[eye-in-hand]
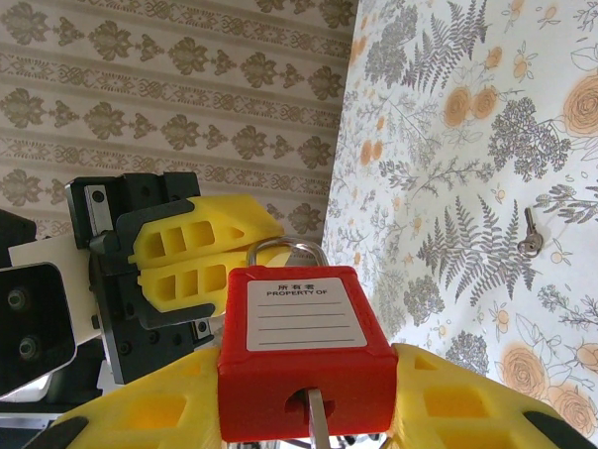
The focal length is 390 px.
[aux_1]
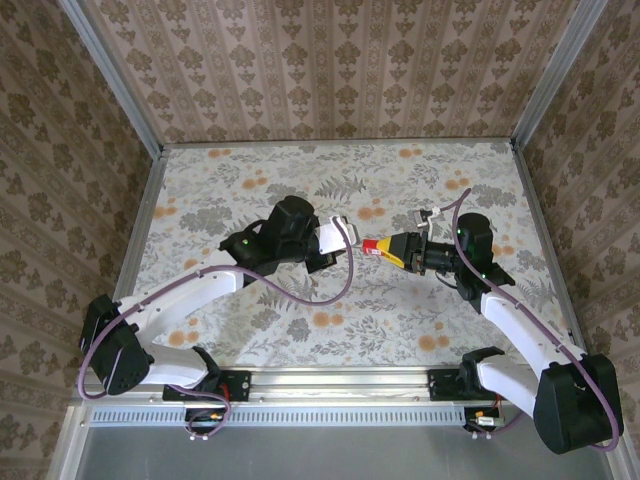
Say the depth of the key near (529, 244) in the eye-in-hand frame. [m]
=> 0.288 meters.
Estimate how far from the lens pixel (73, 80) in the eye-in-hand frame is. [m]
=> 0.684 meters.
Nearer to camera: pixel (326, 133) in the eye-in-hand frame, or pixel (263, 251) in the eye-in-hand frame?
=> Pixel (263, 251) in the eye-in-hand frame.
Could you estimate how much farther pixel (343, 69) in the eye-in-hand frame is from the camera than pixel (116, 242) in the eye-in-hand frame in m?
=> 0.621 meters.
